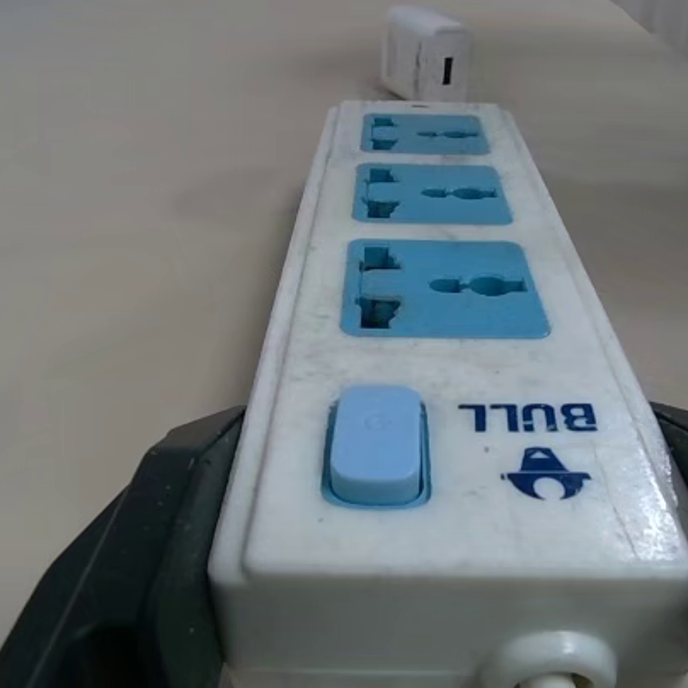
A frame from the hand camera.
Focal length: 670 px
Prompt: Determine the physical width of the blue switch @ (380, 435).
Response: 0.5 inches.

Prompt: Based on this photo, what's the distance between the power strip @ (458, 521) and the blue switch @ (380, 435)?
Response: 0.6 inches.

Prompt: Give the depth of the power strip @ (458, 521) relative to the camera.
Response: 3.0 inches.

